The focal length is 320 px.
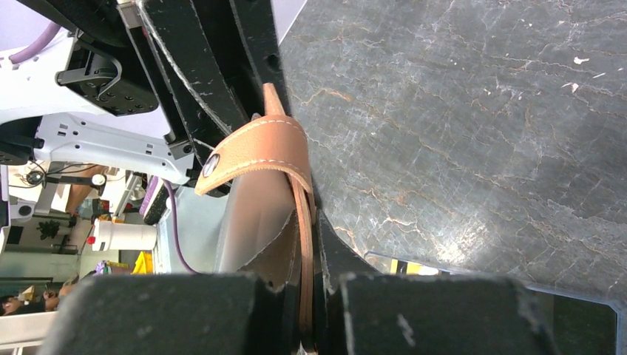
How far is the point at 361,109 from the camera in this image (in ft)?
1.541

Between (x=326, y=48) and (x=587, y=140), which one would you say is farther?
(x=326, y=48)

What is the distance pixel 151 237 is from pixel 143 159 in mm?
617

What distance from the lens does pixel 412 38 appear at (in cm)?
43.0

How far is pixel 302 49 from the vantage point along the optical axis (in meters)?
0.623

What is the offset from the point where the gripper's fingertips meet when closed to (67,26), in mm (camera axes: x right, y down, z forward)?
(-165, -121, 66)

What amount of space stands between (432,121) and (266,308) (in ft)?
1.247

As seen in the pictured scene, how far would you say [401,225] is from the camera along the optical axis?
38.1 centimetres

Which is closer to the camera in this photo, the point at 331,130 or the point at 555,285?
the point at 555,285

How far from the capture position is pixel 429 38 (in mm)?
409

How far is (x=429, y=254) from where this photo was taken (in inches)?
13.71

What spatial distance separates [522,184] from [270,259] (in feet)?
0.971

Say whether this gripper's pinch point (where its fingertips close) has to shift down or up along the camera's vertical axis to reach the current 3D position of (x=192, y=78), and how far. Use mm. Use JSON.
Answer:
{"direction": "up", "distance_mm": 63}

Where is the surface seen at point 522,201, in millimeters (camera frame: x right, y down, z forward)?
(195, 21, 294)

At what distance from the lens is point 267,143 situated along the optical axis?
114mm

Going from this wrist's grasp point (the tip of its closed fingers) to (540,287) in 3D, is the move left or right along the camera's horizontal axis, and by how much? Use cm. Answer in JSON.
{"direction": "right", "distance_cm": 19.6}

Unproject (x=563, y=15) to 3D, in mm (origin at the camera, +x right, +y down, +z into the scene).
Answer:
(240, -156, 302)

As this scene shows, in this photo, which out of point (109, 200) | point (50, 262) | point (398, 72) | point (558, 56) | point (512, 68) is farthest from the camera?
point (50, 262)

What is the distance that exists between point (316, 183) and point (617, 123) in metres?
0.344

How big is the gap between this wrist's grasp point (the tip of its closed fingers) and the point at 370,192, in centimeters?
28.8

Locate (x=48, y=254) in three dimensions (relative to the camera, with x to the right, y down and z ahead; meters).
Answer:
(-4.079, 1.176, 4.893)

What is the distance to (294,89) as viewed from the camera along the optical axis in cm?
61.3

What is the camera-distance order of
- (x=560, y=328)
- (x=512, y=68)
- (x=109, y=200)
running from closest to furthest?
(x=560, y=328), (x=512, y=68), (x=109, y=200)

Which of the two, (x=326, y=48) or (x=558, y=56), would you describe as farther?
(x=326, y=48)

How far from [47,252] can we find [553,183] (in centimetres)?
644.5

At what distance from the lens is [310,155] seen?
1.756 feet

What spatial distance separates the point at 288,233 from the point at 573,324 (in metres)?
0.268
